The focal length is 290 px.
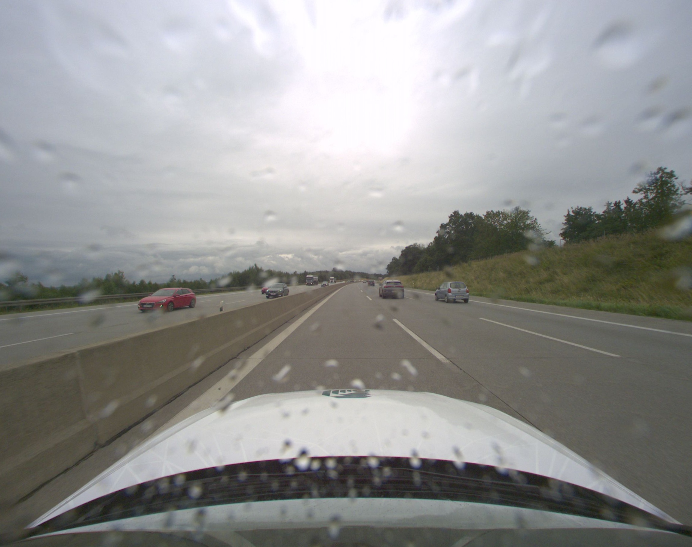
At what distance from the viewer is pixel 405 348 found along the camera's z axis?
21.4ft

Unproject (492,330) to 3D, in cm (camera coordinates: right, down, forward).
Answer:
(442, 170, 882)

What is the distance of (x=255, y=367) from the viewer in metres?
5.17

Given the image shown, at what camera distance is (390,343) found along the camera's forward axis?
699 centimetres

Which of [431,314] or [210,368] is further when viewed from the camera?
[431,314]

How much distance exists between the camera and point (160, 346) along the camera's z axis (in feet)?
12.3

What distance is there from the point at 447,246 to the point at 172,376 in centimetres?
8184

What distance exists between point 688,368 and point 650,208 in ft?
177

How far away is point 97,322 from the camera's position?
13569mm

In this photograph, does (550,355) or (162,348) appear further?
(550,355)

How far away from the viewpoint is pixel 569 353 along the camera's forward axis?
19.7ft

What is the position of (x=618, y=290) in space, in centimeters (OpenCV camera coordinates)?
(1689, 105, 1829)

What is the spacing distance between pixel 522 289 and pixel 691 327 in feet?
65.1

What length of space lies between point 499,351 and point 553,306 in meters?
13.1

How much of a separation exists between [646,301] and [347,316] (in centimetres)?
1625

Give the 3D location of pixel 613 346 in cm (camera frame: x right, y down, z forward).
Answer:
(599, 162, 657)

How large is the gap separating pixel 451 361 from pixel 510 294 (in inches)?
1050

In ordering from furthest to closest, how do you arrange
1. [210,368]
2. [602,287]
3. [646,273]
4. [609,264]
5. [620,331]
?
[609,264], [602,287], [646,273], [620,331], [210,368]

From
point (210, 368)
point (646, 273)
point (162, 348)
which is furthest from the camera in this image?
point (646, 273)

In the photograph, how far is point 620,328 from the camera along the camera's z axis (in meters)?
8.91

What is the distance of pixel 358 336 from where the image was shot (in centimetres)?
810

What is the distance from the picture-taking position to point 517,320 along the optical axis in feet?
35.8

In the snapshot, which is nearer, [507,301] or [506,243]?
[507,301]
